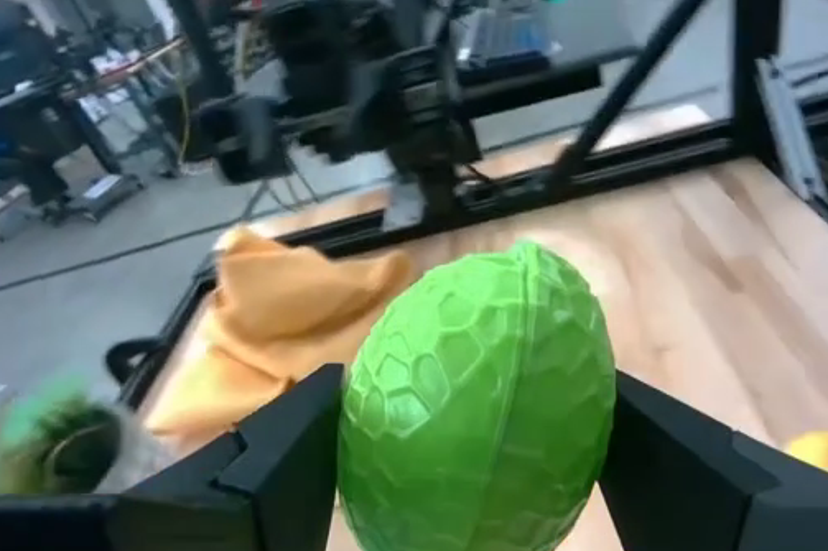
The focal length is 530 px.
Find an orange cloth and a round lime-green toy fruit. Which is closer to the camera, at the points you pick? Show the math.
Orange cloth: at (298, 305), depth: about 61.1 cm
Round lime-green toy fruit: at (481, 390), depth: about 7.9 cm
Compare the depths: 7.9 < 61.1
Answer: round lime-green toy fruit
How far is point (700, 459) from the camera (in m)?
0.066
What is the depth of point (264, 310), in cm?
59.7
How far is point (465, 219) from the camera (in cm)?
71.5
